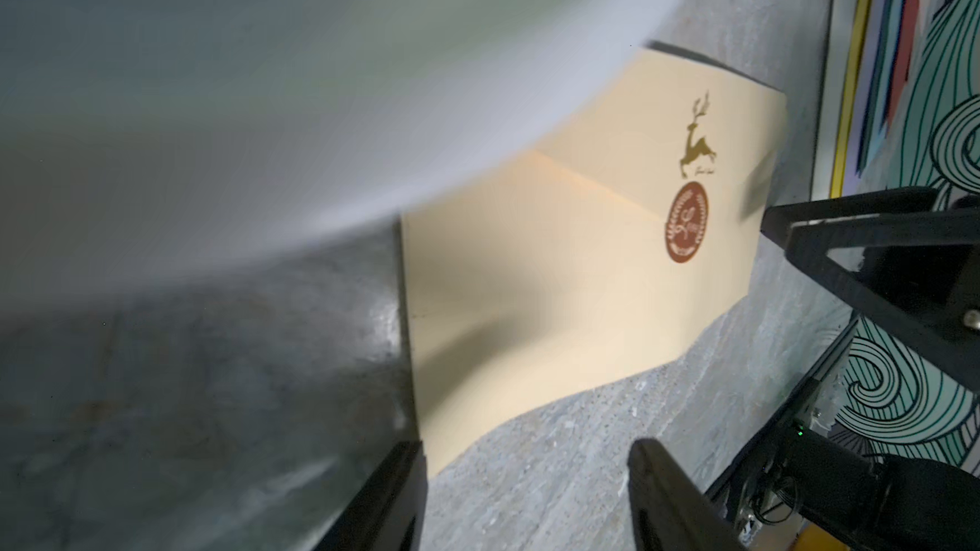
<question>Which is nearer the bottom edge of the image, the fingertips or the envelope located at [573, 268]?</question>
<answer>the fingertips</answer>
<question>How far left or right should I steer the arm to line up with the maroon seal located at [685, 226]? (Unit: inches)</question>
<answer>right: 3</answer>
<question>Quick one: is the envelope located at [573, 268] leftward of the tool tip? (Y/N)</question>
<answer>N</answer>
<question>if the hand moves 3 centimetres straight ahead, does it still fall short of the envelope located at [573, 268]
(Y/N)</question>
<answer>Y</answer>
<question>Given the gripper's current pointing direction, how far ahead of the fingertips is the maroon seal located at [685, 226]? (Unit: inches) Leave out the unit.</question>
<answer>3</answer>
